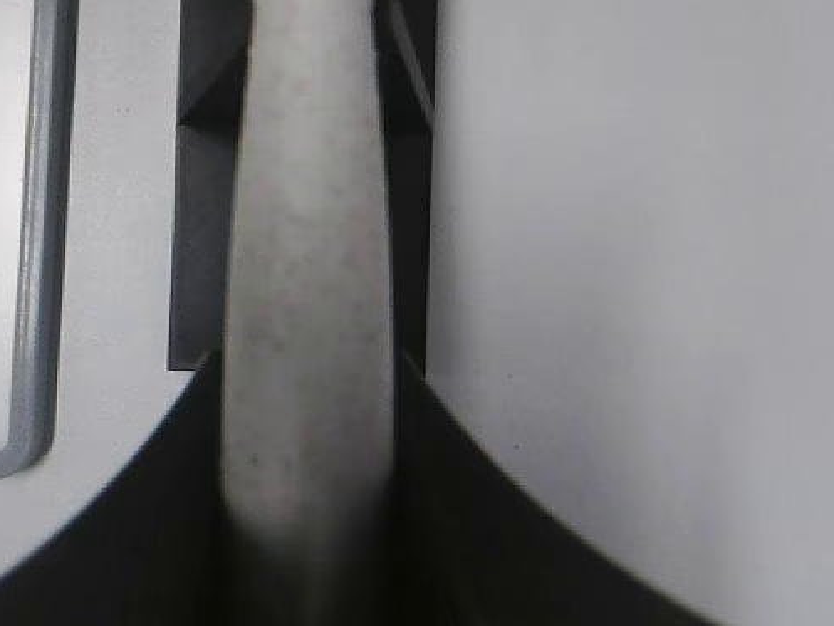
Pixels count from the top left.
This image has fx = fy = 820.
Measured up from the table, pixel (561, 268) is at 0 mm.
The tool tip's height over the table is 132 mm.
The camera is 253 mm above the table.
